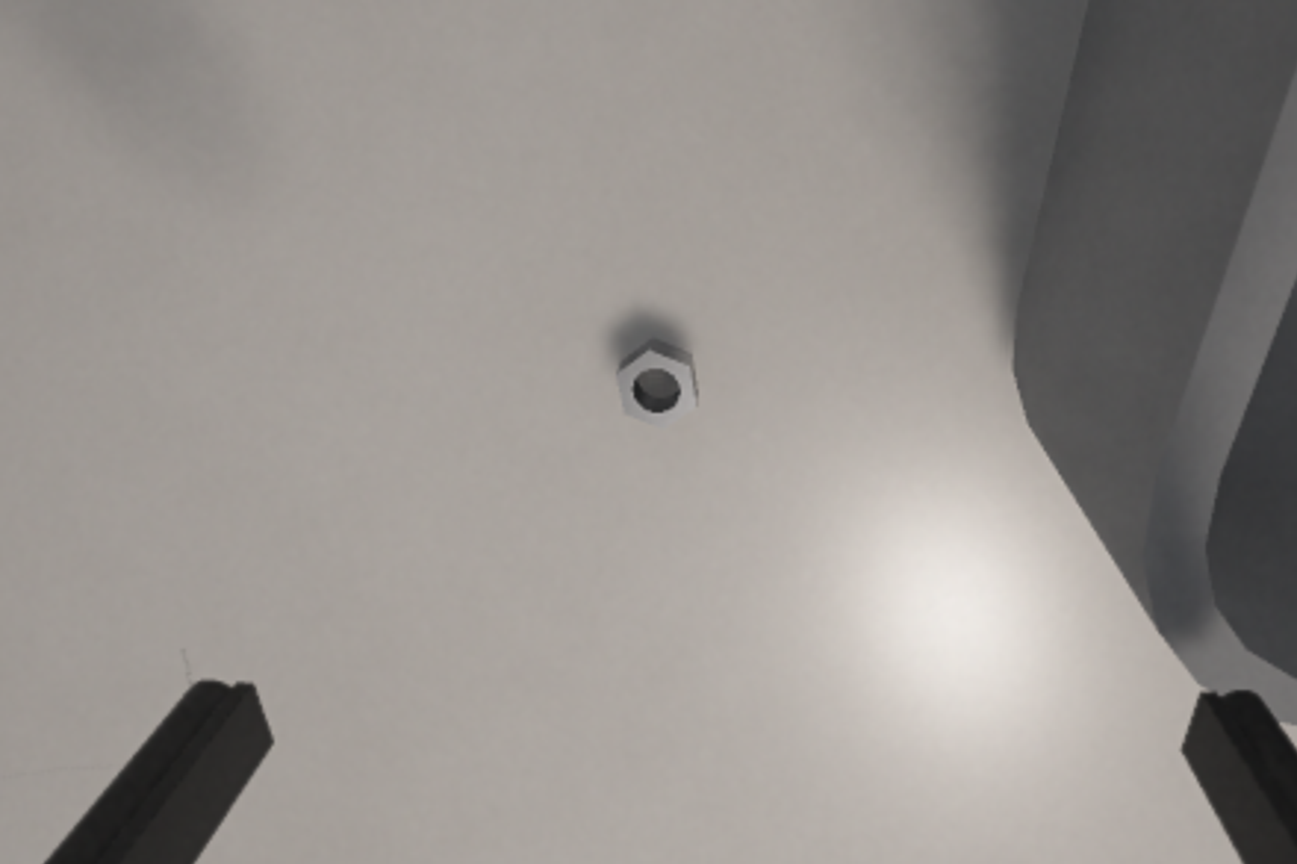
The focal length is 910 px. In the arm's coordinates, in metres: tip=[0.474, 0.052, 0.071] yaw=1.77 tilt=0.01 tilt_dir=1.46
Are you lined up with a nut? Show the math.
Nut: at (647, 402)
Going straight down, the gripper lands at: (740, 447)
Gap right in the picture ≈ -0.017 m
Gap up in the picture ≈ 0.011 m
Picture right, in the arm's axes = (cos(yaw), sin(yaw)) = (cos(1.77), sin(1.77)) = (-0.198, 0.980)
Picture up, in the arm's axes = (-sin(yaw), cos(yaw)) = (-0.980, -0.198)
Move = gap right · picture right + gap up · picture up = -0.017 · (-0.198, 0.980) + 0.011 · (-0.980, -0.198) = (-0.007, -0.019) m
New position = tip + move = (0.474, 0.052) + (-0.007, -0.019) = (0.467, 0.033) m
Distance to move = √((-0.007)² + (-0.019)²) = 0.02025 m
Lined up (within 0.02 m)? 0.02025 ≥ 0.02, so no
